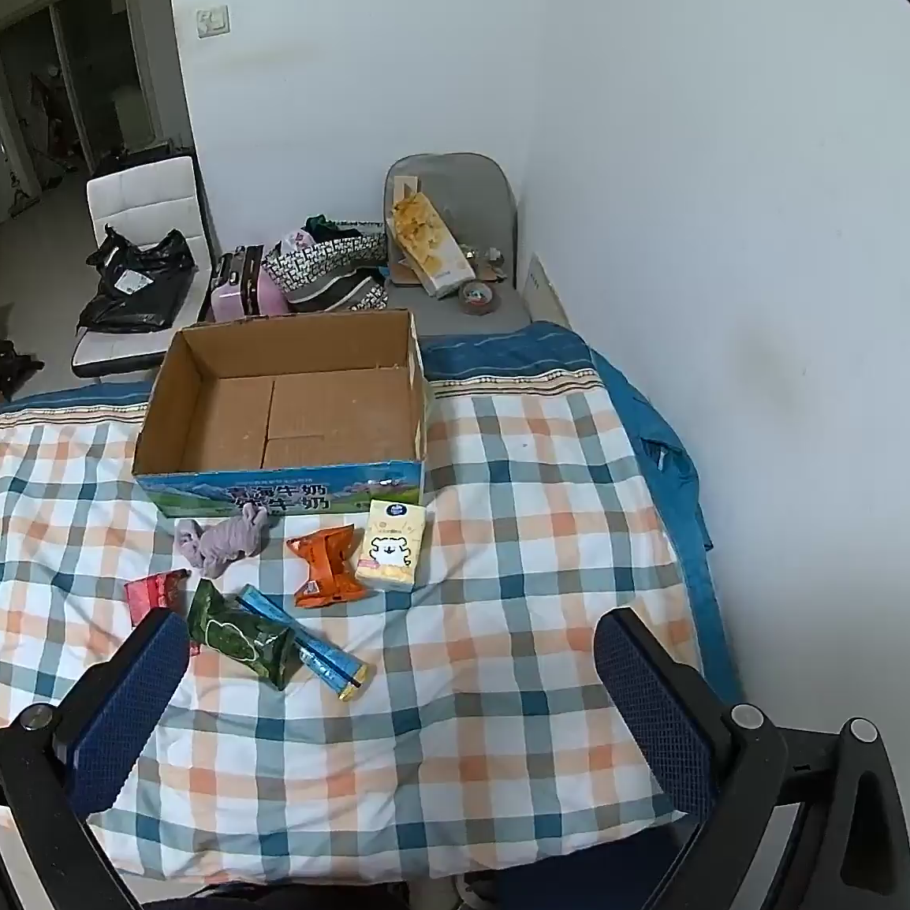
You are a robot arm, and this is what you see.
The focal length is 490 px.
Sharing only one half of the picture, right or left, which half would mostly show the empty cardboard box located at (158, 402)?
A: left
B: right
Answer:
A: left
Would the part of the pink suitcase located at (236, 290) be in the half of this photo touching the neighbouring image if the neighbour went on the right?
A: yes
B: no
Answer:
B: no
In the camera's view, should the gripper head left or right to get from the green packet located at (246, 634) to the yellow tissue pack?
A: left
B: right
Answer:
B: right
